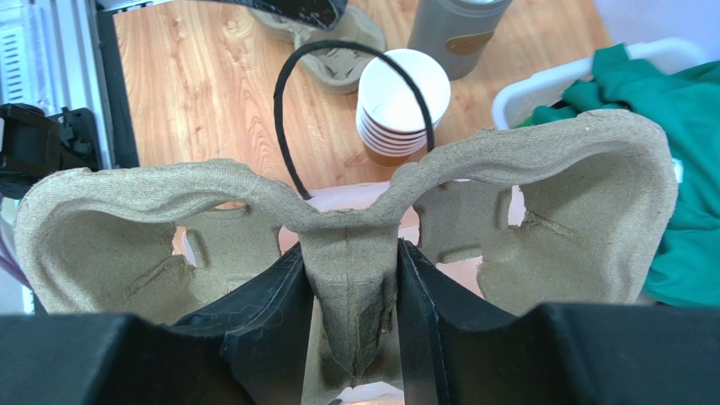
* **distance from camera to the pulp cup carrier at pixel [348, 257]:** 4.2 inches
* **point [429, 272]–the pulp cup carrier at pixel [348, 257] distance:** 0.9 inches
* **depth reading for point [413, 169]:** 3.9 inches
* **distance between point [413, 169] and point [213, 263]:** 3.5 inches
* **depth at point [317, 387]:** 5.0 inches
